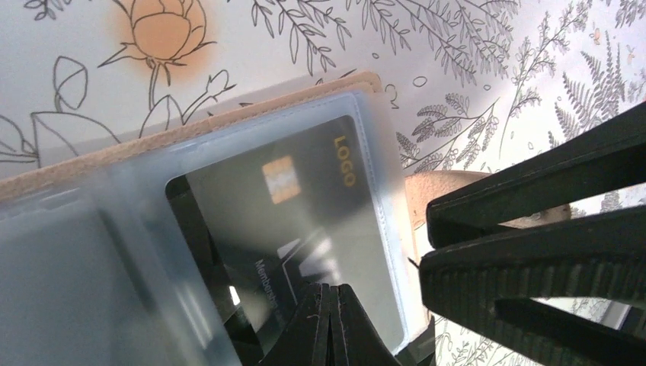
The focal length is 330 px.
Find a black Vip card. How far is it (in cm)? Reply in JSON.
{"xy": [267, 205], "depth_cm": 8.6}
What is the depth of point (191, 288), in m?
0.079
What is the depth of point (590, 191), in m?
0.074
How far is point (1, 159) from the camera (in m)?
0.062
